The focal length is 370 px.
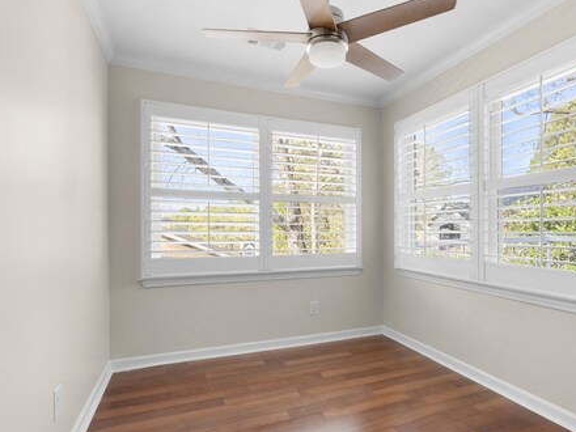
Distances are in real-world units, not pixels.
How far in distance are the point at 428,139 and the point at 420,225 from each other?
775 millimetres

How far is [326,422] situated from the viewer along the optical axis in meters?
2.19

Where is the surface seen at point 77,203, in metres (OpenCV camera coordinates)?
(-1.16, -0.07, 2.16)

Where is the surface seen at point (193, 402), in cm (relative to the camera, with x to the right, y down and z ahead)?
(-61, 123, 250)

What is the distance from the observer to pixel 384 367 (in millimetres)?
2938

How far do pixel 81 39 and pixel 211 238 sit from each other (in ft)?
5.50

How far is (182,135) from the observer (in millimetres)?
3214

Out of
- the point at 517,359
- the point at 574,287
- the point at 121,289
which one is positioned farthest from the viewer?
the point at 121,289

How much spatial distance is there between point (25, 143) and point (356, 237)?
2.88 meters

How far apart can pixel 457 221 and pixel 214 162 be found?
2103 millimetres

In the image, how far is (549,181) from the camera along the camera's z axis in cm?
205

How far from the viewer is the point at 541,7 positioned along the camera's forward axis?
2.10 m

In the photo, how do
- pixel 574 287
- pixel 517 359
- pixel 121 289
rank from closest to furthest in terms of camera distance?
pixel 574 287, pixel 517 359, pixel 121 289

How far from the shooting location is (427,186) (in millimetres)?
3164

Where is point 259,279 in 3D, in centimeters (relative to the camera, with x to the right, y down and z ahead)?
(-24, 58, 340)

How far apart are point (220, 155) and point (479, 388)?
8.99 feet

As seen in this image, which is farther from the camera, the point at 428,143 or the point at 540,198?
the point at 428,143

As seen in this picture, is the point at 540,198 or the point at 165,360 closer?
the point at 540,198

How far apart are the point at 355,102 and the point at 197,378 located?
2.92m

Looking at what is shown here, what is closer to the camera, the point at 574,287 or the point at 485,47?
the point at 574,287

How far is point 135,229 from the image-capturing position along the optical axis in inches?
123

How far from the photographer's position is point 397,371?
9.36 ft

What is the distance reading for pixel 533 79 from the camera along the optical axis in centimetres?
216
